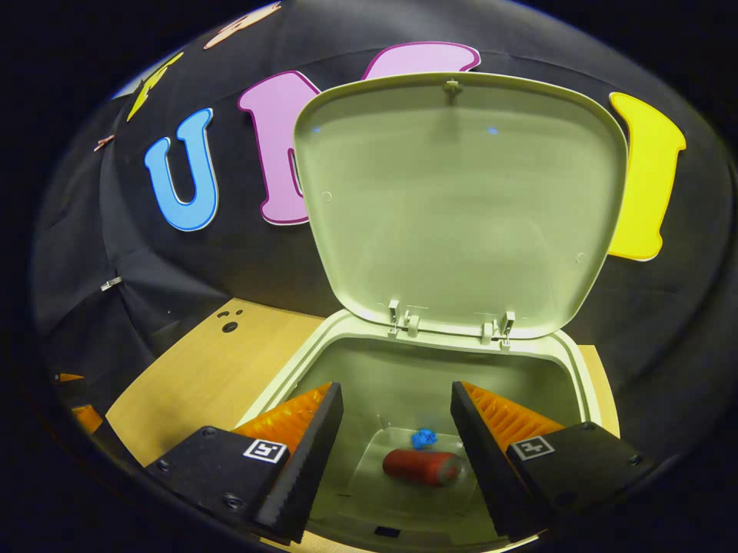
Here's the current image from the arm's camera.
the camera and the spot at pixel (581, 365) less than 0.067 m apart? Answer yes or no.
No
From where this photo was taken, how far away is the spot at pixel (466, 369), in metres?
It's about 0.203 m away.
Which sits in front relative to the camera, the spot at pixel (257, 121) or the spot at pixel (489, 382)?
The spot at pixel (489, 382) is the nearer one.
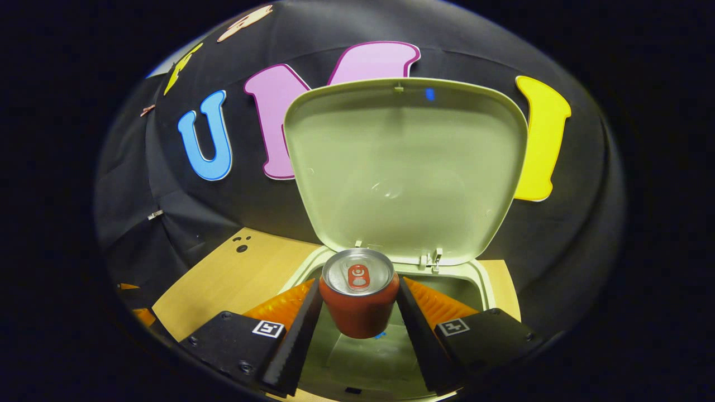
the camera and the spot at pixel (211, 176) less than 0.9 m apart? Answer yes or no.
Yes
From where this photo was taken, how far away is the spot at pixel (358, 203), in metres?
It's about 0.163 m away.
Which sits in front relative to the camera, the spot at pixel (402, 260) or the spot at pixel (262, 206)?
The spot at pixel (402, 260) is the nearer one.
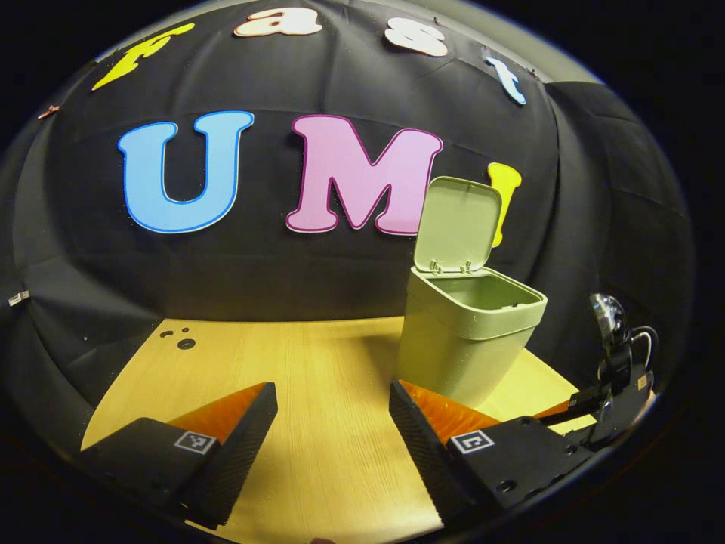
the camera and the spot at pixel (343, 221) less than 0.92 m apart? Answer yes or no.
Yes
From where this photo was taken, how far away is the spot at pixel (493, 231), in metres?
It's about 0.452 m away.
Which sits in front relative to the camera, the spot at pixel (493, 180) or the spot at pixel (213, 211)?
The spot at pixel (213, 211) is the nearer one.
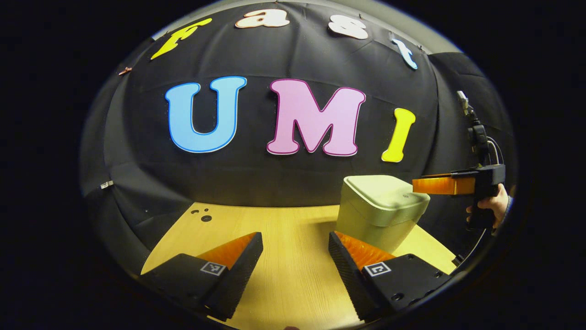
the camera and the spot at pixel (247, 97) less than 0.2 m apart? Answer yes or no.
No
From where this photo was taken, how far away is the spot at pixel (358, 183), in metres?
It's about 0.335 m away.
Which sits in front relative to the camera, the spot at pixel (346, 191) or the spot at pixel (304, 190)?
The spot at pixel (346, 191) is the nearer one.
